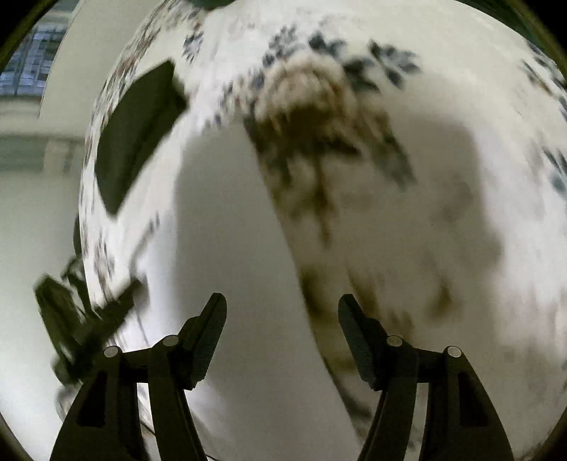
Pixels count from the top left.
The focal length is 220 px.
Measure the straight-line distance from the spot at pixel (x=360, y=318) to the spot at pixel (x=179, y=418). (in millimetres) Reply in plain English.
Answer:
Around 79 millimetres.
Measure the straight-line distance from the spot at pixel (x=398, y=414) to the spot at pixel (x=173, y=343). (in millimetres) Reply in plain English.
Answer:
Around 80 millimetres.
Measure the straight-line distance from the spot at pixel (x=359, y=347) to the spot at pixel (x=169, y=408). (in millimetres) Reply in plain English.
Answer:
Around 73 millimetres.
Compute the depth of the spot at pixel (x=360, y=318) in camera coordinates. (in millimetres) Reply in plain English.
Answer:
About 87 millimetres from the camera.
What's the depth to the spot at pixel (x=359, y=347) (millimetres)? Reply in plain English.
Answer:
Depth: 78 millimetres.
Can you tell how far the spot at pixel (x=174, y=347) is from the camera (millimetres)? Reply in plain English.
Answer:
Somewhere near 68 millimetres.
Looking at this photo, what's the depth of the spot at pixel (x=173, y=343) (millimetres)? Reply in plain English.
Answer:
70 millimetres from the camera.
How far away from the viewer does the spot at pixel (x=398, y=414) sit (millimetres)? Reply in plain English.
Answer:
It's about 39 millimetres away.
